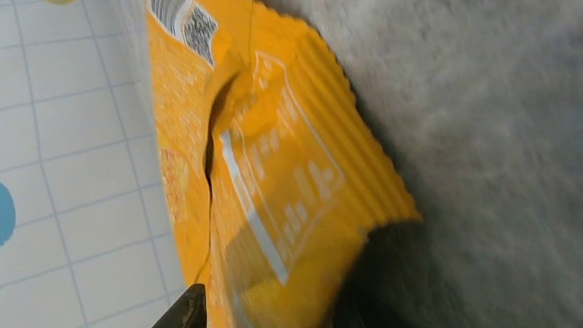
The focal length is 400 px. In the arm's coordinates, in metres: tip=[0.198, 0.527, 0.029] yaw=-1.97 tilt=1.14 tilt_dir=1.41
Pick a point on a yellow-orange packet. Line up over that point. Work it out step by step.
Yellow-orange packet: at (279, 182)
Where the gripper would land: (273, 306)
Offset right in the image: about -0.004 m
Offset up in the image: about 0.035 m
Image right, in the arm's axes = (cos(yaw), sin(yaw)) = (cos(-1.97), sin(-1.97)) = (-0.389, -0.921)
Image up, in the arm's axes = (-sin(yaw), cos(yaw)) = (0.921, -0.389)
Move = offset right * image right + offset up * image up = -0.004 * (-0.389, -0.921) + 0.035 * (0.921, -0.389) = (0.034, -0.010) m
Target = tip + move = (0.198, 0.527) + (0.034, -0.010) = (0.232, 0.517) m
Distance to move = sqrt(0.034^2 + (-0.010)^2) = 0.035 m
Lined up before moving (within 0.02 m)? 0.035 >= 0.02, so no
